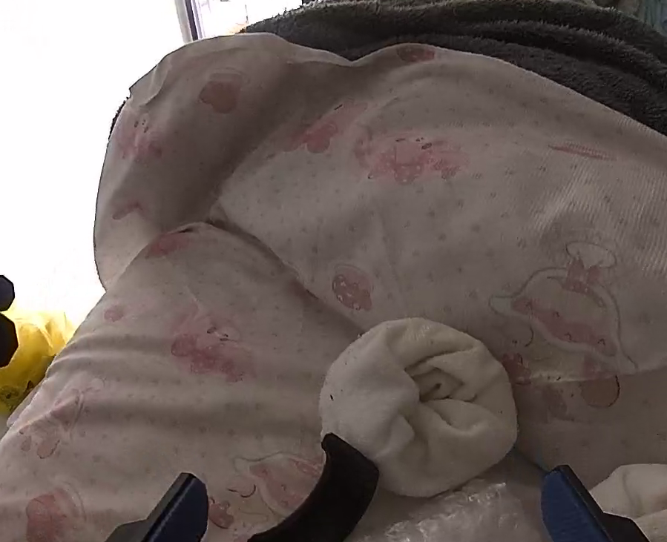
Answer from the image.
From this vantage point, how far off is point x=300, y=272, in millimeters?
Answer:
Roughly 254 mm.
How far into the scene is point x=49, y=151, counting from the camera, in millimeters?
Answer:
Roughly 1226 mm.
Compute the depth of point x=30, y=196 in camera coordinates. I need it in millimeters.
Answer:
Roughly 1152 mm.
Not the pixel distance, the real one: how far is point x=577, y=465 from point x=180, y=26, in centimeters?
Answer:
Roughly 240.7 cm.
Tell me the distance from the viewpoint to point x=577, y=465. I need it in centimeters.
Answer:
Roughly 13.2 cm.
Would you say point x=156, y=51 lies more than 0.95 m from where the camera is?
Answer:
Yes.
